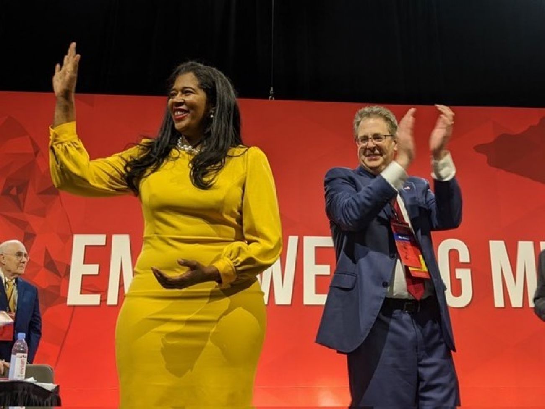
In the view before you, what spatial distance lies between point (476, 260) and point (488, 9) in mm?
2212

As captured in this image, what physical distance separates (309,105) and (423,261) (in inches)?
129

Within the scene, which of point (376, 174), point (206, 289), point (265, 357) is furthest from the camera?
point (265, 357)

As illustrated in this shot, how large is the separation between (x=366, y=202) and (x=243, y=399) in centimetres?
64

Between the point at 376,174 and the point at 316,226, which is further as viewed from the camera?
the point at 316,226

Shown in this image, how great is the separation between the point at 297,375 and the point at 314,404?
26cm

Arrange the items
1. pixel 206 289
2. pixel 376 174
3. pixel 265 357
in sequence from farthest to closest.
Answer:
pixel 265 357
pixel 376 174
pixel 206 289

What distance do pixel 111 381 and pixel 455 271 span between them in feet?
8.87

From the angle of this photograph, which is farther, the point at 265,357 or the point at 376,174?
the point at 265,357

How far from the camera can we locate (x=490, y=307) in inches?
179

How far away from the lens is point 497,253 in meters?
4.65

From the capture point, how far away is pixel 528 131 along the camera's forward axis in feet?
16.1

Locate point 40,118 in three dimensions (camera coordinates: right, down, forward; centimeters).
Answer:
(-185, -69, 479)

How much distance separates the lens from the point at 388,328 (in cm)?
170

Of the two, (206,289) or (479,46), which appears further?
(479,46)

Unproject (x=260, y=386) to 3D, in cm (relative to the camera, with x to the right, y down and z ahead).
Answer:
(-9, 133, 439)

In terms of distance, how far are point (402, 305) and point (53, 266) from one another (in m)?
3.44

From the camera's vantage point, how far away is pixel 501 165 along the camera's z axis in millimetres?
4825

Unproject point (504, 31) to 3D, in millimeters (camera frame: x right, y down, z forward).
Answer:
(2009, -1499, 5188)

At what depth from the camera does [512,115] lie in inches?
194

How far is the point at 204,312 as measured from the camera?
4.68 ft

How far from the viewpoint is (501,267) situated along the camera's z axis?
4.63 meters

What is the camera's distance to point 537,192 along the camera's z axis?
4.78 meters
